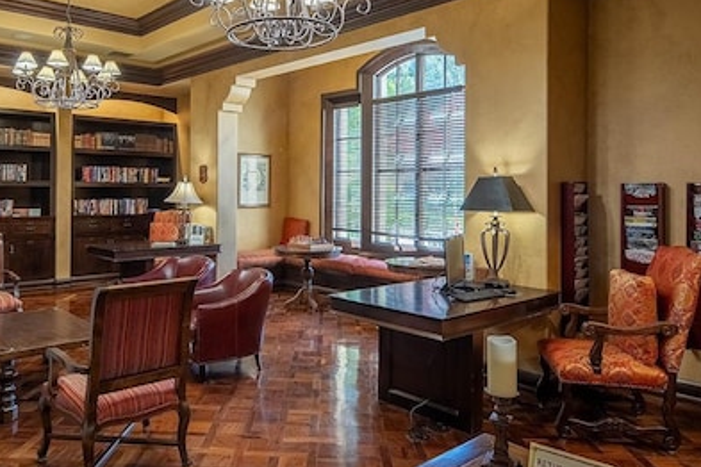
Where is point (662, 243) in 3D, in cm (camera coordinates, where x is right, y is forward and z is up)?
(201, 410, -5)

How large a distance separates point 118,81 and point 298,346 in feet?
14.3

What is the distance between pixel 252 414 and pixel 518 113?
8.61 feet

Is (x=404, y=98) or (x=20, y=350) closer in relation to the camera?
(x=20, y=350)

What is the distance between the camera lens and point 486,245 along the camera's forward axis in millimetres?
4425

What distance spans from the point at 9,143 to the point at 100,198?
1478mm

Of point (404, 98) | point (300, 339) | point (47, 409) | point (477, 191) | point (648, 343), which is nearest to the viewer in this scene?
point (47, 409)

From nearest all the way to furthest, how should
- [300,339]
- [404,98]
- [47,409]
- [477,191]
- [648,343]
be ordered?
[47,409], [648,343], [477,191], [300,339], [404,98]

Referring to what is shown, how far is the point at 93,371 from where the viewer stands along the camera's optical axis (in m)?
2.43

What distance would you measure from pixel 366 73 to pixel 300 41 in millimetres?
4046

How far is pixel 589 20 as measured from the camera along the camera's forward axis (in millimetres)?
4311

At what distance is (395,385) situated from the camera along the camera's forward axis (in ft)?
12.4

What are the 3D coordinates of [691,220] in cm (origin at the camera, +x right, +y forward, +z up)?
(213, 399, 10)

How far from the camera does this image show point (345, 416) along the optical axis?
138 inches

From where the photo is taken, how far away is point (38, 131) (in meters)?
7.16

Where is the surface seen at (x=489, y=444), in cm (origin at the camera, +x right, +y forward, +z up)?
(43, 195, -66)

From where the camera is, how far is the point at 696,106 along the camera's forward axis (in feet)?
12.9

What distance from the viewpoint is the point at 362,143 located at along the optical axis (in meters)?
7.48

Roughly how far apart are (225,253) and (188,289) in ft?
14.1

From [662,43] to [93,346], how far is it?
3911 mm

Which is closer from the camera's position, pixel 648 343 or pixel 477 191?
pixel 648 343

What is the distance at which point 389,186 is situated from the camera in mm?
7334

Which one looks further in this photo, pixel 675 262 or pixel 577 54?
pixel 577 54
